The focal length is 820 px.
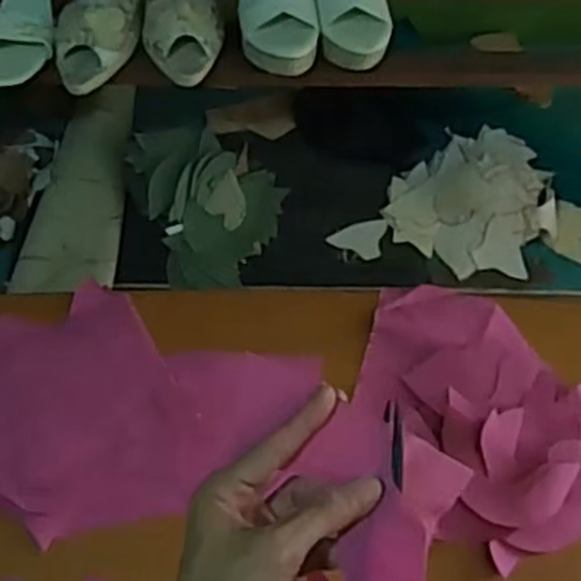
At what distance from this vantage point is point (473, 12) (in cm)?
126.4

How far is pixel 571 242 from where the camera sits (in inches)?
42.87

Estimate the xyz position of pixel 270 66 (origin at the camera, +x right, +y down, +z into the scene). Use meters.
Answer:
(-0.024, -0.239, 0.858)

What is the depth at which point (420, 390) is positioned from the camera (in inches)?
33.52

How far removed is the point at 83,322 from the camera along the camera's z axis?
0.86 meters

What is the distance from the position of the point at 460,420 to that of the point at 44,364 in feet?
1.39

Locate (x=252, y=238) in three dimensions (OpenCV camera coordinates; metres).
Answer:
(-0.051, -0.067, 1.030)

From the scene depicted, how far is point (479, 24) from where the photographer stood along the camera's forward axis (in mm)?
1272

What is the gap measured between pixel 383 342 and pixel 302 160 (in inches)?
14.25

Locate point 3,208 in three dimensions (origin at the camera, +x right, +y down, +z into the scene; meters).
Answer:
(-0.372, -0.106, 1.021)

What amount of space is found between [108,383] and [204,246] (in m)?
0.25

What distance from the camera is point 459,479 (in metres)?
0.48

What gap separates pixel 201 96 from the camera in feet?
3.92

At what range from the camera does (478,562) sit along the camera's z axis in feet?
2.55

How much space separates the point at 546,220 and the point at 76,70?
61.0 centimetres

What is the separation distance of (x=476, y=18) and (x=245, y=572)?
3.526 feet

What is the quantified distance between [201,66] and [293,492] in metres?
0.54

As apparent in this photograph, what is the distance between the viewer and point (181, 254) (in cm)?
101.3
